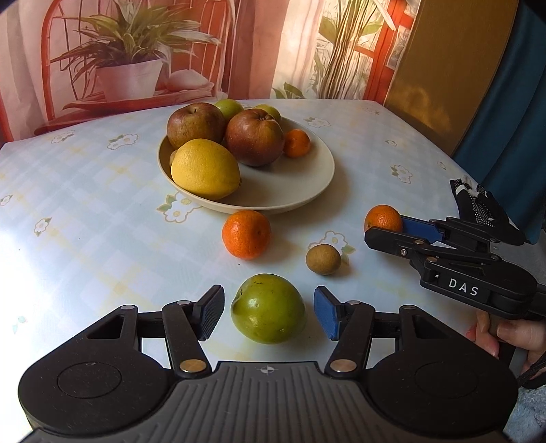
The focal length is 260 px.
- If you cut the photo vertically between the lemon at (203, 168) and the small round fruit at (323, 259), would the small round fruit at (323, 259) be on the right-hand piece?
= yes
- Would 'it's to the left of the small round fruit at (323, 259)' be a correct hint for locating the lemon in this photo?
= yes
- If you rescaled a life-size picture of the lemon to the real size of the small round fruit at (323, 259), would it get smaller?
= yes
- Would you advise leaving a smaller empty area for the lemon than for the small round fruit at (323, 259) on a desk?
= no
